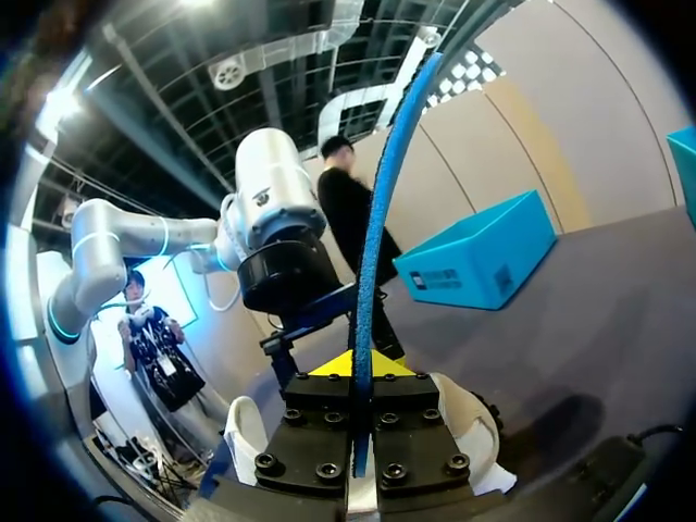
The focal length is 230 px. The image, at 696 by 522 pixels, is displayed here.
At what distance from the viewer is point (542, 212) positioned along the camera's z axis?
0.414 meters

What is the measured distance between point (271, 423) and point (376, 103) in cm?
661.1

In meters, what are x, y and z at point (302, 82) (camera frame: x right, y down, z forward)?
(-1.341, -4.095, 3.691)

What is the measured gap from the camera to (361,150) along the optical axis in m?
1.826

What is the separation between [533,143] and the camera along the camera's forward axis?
4.904ft

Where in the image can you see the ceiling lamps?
(60, 103)

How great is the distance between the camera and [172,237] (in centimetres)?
41.1

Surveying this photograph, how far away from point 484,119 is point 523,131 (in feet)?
1.366

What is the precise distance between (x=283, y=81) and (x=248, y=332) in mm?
5026

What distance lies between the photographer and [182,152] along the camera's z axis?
3.365 meters

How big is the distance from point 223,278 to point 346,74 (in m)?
5.133

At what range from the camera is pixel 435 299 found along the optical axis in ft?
1.841

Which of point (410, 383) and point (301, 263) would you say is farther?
point (301, 263)

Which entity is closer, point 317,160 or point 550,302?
point 550,302

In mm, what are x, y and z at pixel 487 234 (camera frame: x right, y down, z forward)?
(216, -58, 354)

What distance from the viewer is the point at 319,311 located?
0.676 feet

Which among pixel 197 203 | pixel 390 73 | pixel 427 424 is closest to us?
pixel 427 424

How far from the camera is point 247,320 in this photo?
5.728 ft
